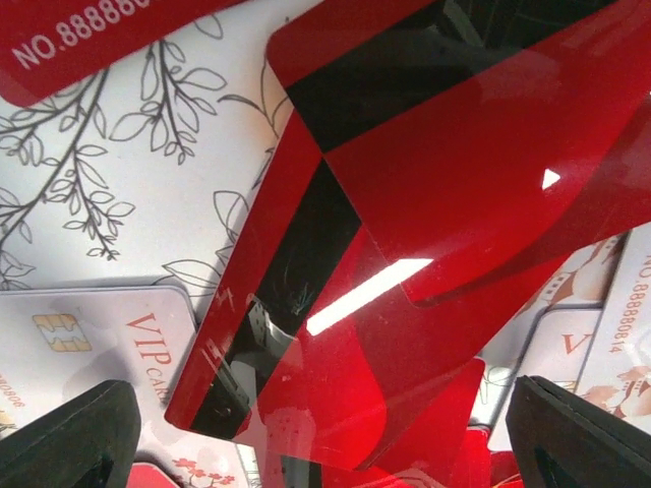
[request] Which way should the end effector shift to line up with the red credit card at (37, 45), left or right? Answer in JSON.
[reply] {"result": "left"}
